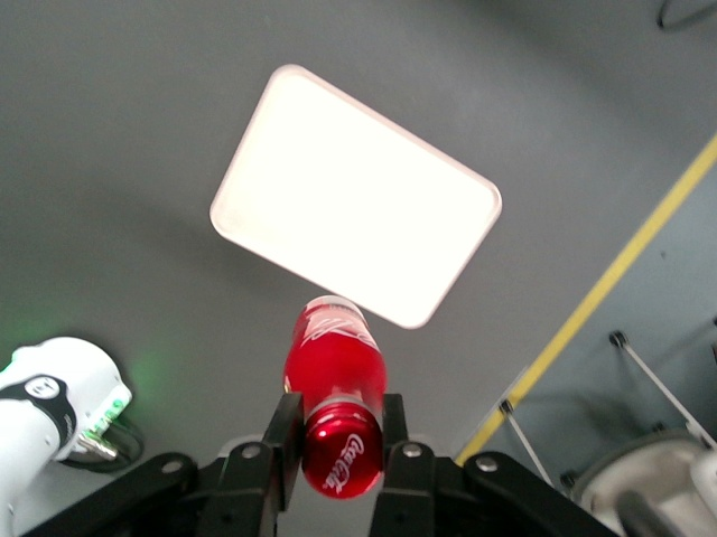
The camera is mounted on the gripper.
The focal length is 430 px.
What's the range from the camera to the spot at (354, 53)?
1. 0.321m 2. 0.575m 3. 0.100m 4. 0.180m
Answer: 2.
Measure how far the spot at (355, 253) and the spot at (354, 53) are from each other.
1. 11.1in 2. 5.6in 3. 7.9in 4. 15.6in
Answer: 1.
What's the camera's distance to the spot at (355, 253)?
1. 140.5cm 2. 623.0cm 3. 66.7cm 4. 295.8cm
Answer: 3.
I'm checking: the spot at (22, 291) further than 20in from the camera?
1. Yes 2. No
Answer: 1.
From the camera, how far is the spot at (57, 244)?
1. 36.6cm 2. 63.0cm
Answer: 2.
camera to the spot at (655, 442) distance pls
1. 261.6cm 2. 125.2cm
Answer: 2.
